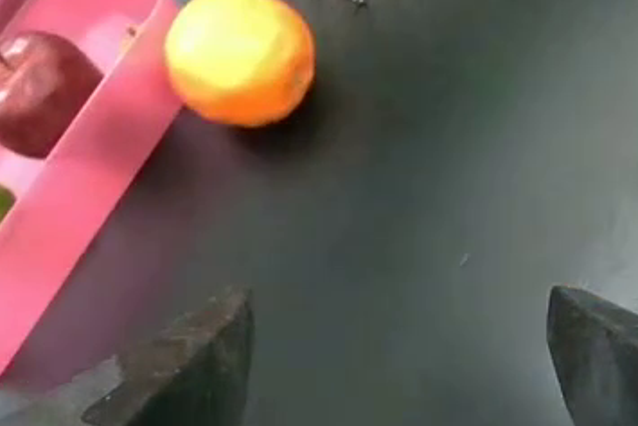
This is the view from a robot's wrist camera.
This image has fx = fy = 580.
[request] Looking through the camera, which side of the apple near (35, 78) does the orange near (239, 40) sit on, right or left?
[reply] right
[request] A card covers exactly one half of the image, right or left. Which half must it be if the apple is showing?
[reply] right
